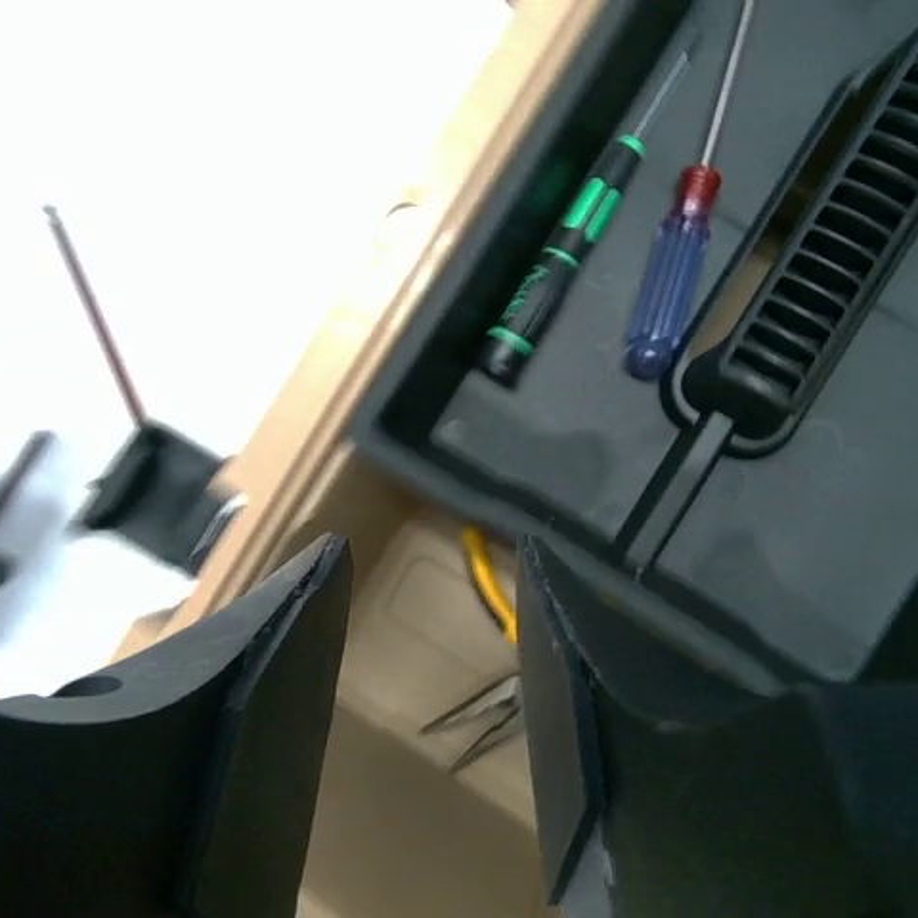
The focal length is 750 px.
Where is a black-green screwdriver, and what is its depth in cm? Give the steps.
Pixel: (511, 339)
Opposite edges: (489, 376), (689, 61)
Size in the image = sqrt((689 - 489)^2 + (376 - 61)^2) = 373 px
Actual size: about 13.7 cm
Depth = focal length * actual size / size in the image = 750 * 13.7 / 373 = 27.5 cm
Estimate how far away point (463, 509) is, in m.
0.230
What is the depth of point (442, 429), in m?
0.278
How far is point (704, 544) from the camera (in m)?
0.263
